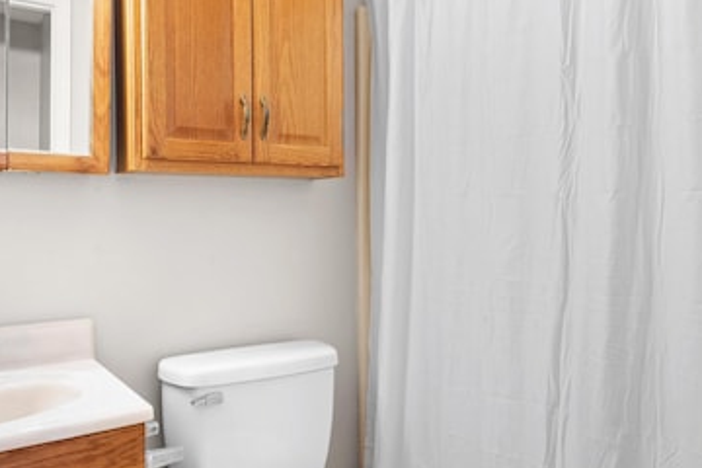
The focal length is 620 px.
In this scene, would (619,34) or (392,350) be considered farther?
(392,350)

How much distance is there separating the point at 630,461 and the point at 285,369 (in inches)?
33.8

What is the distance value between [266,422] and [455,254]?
680mm

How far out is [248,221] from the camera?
1.88 meters

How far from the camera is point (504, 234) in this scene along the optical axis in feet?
5.15

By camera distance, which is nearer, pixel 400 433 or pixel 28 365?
pixel 28 365

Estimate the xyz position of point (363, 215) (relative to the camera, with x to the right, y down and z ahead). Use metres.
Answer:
(0.04, -0.06, 2.09)

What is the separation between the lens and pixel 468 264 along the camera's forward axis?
5.52 feet

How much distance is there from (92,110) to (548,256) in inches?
45.6

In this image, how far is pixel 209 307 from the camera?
1.81 metres

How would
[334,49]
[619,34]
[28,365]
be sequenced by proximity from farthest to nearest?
[334,49], [28,365], [619,34]

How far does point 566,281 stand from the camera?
1434 millimetres

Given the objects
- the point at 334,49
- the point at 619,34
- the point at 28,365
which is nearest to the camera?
the point at 619,34

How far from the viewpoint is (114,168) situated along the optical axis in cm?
162

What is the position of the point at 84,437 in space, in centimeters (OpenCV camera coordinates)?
(-48, 37, 114)

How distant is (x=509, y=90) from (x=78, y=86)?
1060 mm

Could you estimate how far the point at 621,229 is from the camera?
1.30 m

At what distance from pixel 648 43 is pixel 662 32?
0.13ft

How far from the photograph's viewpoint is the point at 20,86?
1454 millimetres

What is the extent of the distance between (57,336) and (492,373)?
1.09 meters

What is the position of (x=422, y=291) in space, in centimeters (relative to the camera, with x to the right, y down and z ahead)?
(21, 17, 182)

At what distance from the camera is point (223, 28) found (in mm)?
1606

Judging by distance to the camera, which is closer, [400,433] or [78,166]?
[78,166]
